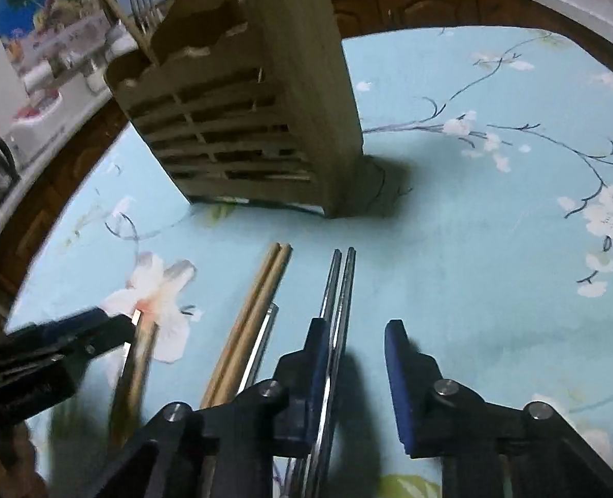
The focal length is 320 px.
Order the point at [260, 303] and the point at [425, 71] by distance to the camera: which is closest? Reply in plain English. -> The point at [260, 303] is the nearer one.
Camera-to-point at [481, 183] range, in inches? Reply in plain English. -> 6.4 inches, roughly.
What depth does the camera see the point at [204, 370] at, in inches? Reply in plain English. -> I'd say 6.0 inches.
Between the point at [374, 354] and the point at [174, 373], which is nearer the lens? Reply in plain English. -> The point at [374, 354], it seems.
How far is the point at [335, 90] from me, looking through this camera, in inches? Reply in plain English. -> Roughly 6.3 inches.
How far would I have to move to get from the point at [335, 90] to the point at [174, 373] in a straight line, in inches? Reply in plain English. -> About 7.1 inches, straight-line.
What distance separates the point at [481, 183] from the point at [374, 354], in inches? Reply in plain English. -> Estimated: 4.5 inches.
